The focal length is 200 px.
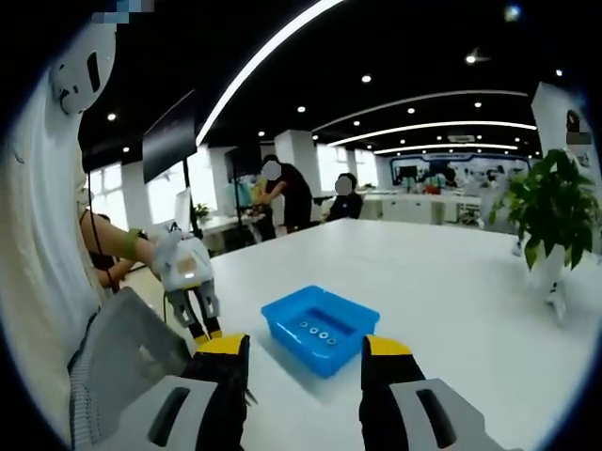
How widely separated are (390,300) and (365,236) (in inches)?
21.37

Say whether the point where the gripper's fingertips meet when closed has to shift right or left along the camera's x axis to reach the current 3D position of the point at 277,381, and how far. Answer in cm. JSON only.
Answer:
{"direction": "left", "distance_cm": 4.1}

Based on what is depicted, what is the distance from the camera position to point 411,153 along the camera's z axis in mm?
5026

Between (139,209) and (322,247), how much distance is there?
4.159m

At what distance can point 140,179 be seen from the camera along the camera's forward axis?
116.68 inches

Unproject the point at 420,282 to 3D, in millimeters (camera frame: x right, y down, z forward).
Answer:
(290, 103, 423)

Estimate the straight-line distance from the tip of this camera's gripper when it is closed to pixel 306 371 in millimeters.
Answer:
172

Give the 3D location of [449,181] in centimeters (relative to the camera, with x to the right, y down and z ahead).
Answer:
(378.2, -153.7, 398.2)

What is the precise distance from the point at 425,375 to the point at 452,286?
10.86 inches

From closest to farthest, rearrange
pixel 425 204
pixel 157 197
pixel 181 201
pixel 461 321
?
pixel 461 321
pixel 181 201
pixel 425 204
pixel 157 197

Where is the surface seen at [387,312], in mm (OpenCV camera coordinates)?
(163, 140, 347)

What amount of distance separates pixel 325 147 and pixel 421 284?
550.8cm

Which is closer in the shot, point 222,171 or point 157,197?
point 157,197

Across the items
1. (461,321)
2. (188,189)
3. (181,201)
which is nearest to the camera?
(461,321)

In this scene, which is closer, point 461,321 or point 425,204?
point 461,321

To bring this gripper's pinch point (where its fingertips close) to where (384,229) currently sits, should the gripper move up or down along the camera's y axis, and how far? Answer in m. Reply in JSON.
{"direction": "up", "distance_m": 0.119}

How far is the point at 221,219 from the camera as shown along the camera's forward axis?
275.7 centimetres

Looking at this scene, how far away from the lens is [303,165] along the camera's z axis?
159.70 inches

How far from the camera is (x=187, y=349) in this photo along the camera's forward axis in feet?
0.988

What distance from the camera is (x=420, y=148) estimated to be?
466.2cm

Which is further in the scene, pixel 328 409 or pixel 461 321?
pixel 461 321

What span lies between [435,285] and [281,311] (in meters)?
0.361

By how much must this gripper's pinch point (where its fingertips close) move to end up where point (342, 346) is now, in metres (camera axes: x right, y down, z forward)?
(0.045, 0.069, 0.093)

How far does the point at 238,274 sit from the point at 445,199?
2.767m

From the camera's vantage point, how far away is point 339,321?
33.8 centimetres

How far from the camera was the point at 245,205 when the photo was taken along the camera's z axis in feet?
6.656

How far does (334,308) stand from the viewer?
345mm
